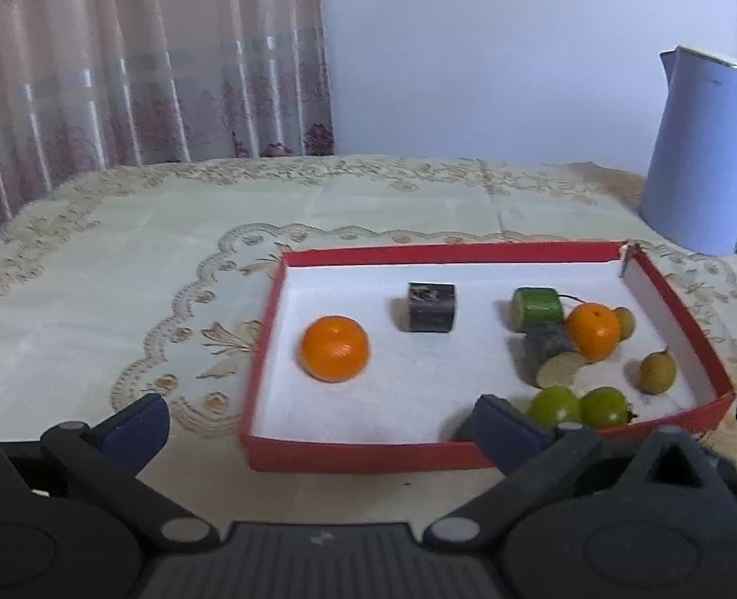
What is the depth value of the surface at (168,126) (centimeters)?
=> roughly 90.6 cm
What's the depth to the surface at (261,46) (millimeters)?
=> roughly 1072 mm
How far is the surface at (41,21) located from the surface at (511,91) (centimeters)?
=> roughly 109.3 cm
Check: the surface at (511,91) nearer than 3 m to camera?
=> yes
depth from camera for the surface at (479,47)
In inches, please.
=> roughly 40.5 in
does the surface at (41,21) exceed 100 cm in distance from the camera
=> no
